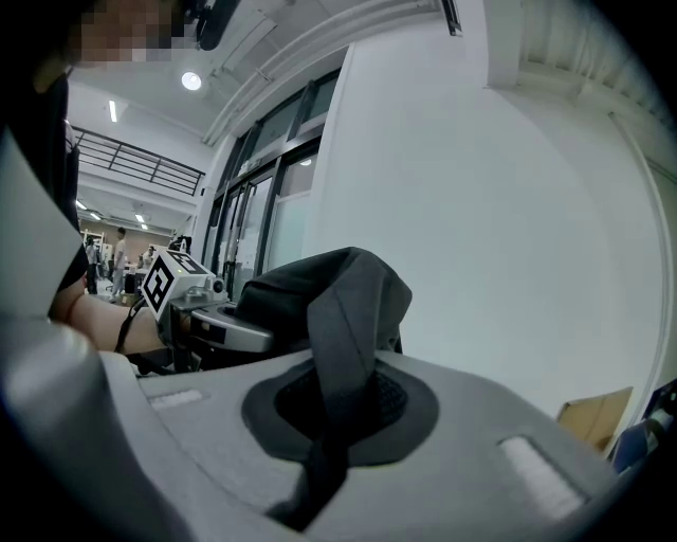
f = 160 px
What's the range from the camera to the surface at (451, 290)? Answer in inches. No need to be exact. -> roughly 21 inches
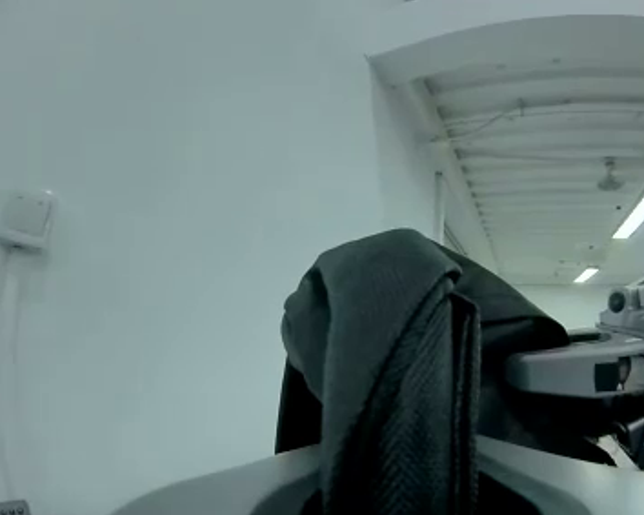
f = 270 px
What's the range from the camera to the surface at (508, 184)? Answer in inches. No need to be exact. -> roughly 89 inches
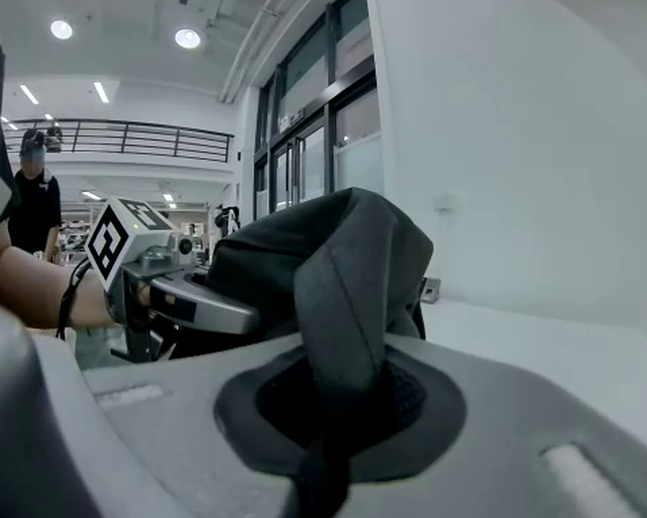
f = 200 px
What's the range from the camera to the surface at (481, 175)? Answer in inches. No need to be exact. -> roughly 29 inches
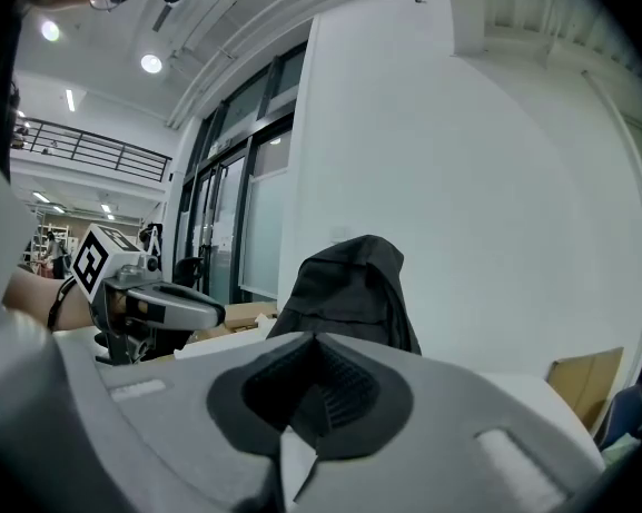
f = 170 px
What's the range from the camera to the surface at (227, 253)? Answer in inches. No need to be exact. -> roughly 71 inches
